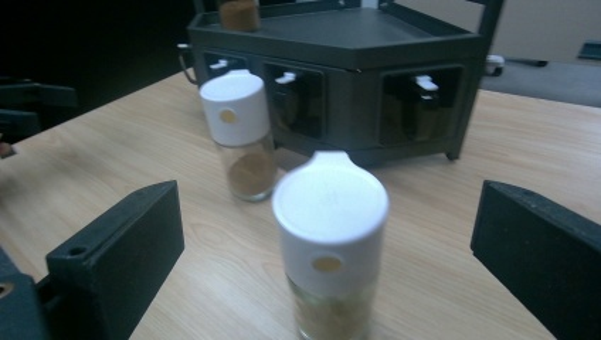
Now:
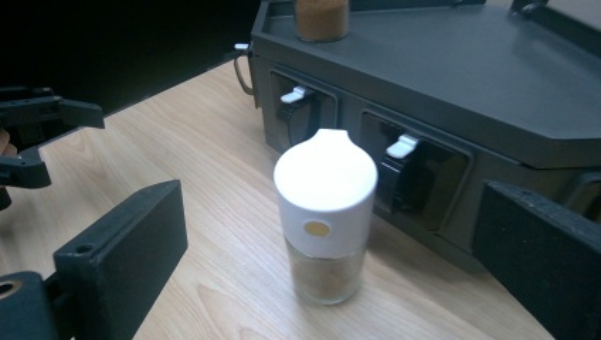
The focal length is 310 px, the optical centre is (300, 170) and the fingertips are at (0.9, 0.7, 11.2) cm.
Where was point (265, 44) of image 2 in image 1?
[198, 34]
